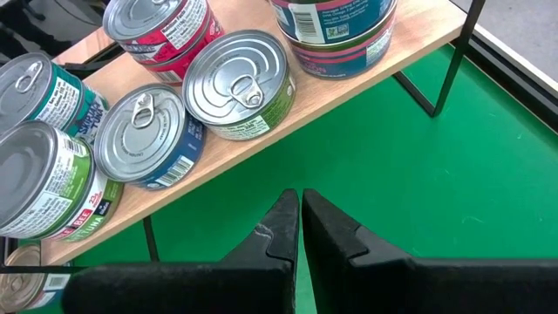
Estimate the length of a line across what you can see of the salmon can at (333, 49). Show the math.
Physical span ≈ 7.0 cm
Edge pixels: (298, 60), (393, 33)
Apparent span = sqrt((393 - 298)^2 + (60 - 33)^2) = 99 px
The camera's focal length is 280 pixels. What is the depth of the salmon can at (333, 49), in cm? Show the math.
Distance from the camera = focal length * physical span / apparent span = 280 * 7.0 / 99 = 19.8 cm
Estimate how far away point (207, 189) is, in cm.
39.7
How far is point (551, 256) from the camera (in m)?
0.25
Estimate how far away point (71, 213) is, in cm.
20.6
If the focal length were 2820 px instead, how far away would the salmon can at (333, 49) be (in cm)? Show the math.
Distance from the camera = focal length * physical span / apparent span = 2820 * 7.0 / 99 = 199.4 cm
